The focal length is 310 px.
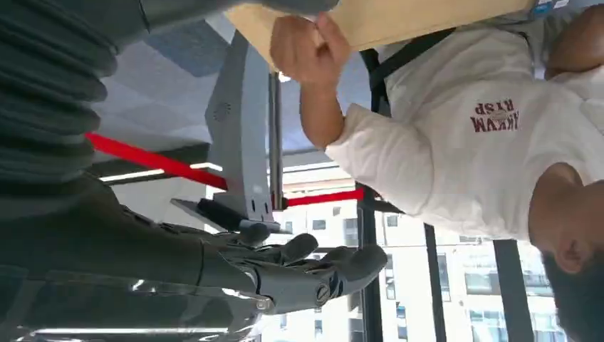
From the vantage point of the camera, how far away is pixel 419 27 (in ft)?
1.636

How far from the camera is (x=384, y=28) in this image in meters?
0.501

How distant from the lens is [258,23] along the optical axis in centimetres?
47.3

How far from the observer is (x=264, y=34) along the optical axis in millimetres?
496

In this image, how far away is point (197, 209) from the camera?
122.3 centimetres

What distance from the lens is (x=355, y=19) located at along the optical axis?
483 millimetres

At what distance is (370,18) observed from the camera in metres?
0.479

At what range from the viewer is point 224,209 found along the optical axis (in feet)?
3.911

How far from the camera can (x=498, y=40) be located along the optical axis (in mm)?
632
